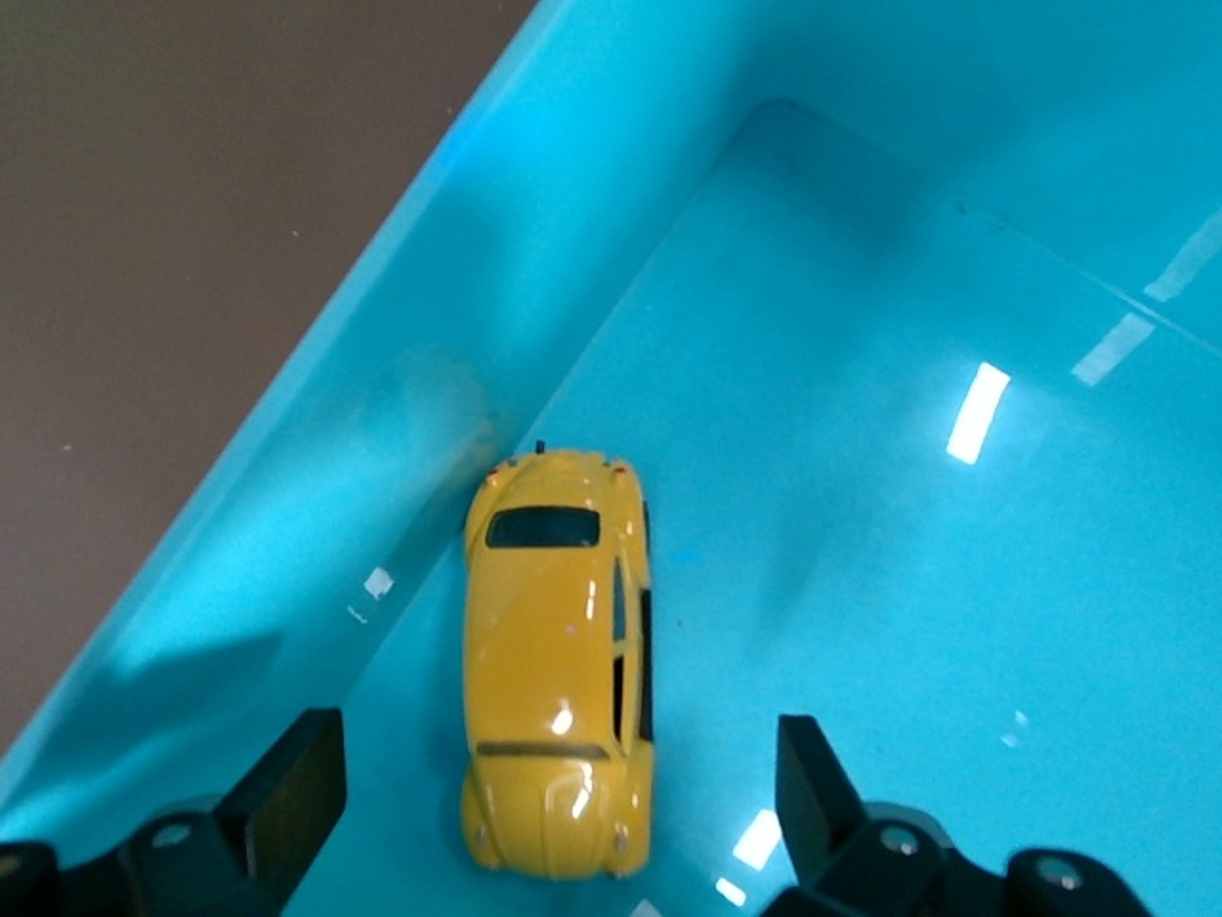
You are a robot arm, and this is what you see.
Query: Give your best guess for how wide the car is.
A. 1.9 cm
B. 2.8 cm
C. 4.2 cm
Result: C
Query: What does the car measure lengthwise?
A. 9.9 cm
B. 3.5 cm
C. 5.9 cm
D. 16.9 cm
Result: A
